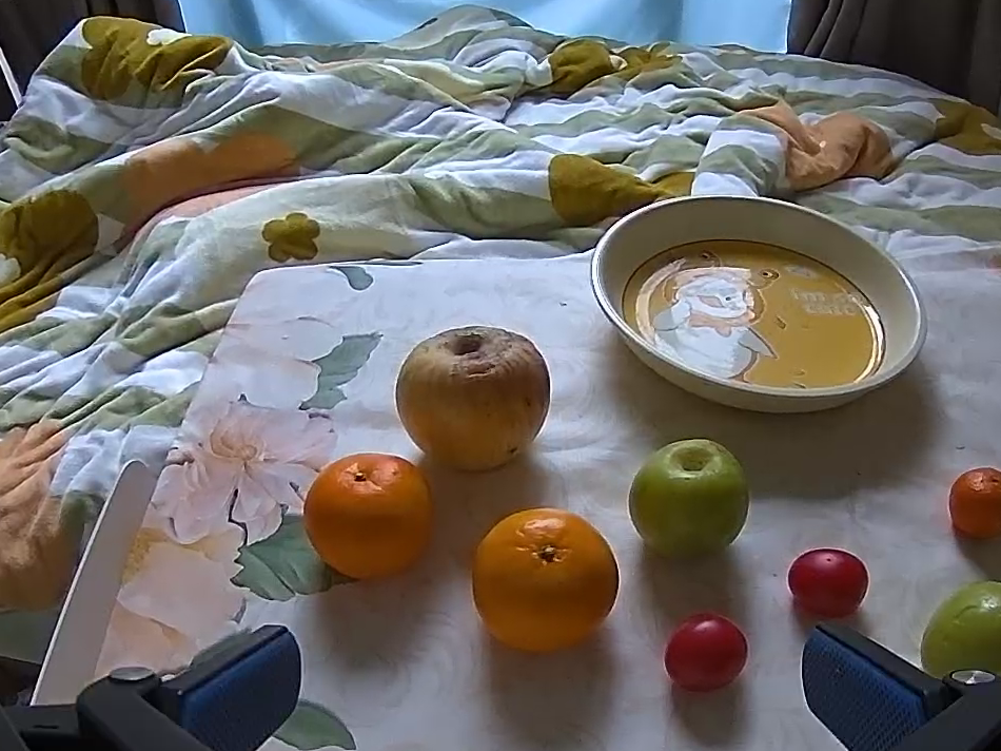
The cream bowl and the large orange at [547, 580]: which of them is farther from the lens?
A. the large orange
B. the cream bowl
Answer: B. the cream bowl
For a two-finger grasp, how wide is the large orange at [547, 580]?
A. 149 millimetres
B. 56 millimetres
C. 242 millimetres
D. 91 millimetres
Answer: B. 56 millimetres
